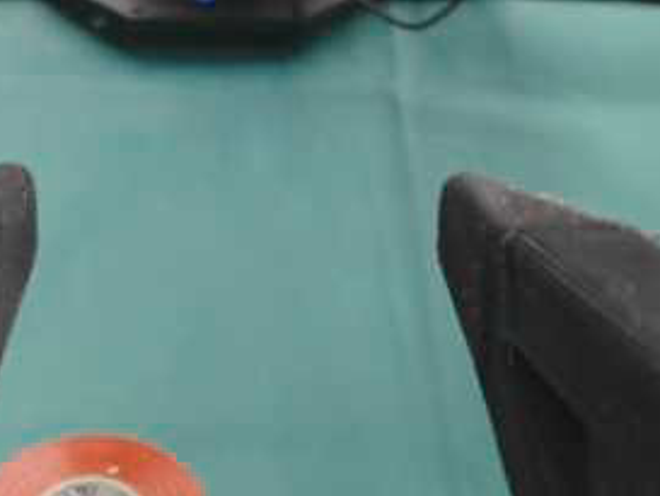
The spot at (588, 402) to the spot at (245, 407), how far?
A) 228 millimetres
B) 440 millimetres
B
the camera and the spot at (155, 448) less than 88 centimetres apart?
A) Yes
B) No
A
